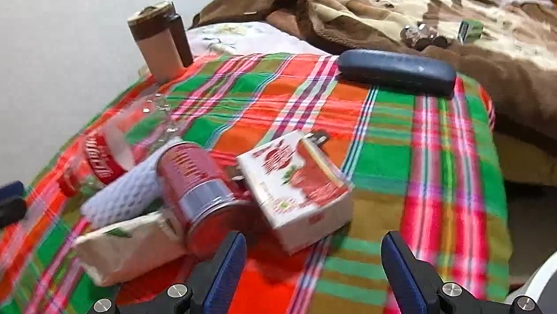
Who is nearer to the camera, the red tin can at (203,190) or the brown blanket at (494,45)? red tin can
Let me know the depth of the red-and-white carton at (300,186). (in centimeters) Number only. 16.3
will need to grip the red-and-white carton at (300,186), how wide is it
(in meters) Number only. 0.053
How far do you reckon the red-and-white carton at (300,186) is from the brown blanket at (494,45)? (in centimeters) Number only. 75.2
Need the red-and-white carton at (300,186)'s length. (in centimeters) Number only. 7.6
